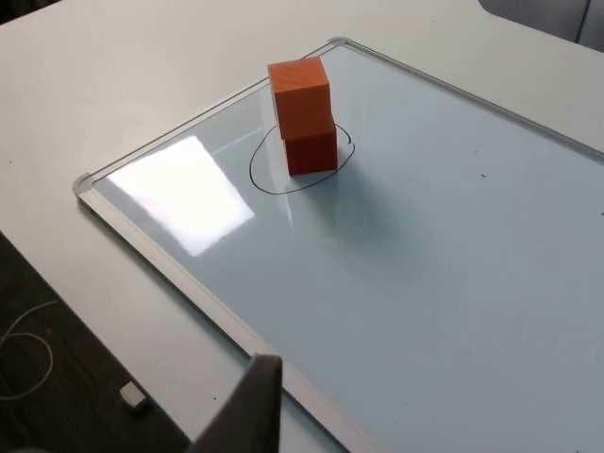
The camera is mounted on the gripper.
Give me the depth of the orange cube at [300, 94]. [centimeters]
50.2
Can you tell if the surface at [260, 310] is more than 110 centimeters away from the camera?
No
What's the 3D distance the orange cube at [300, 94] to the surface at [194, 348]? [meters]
0.234
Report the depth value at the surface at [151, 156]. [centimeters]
61.3
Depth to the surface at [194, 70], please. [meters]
0.734
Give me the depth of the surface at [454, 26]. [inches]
30.8
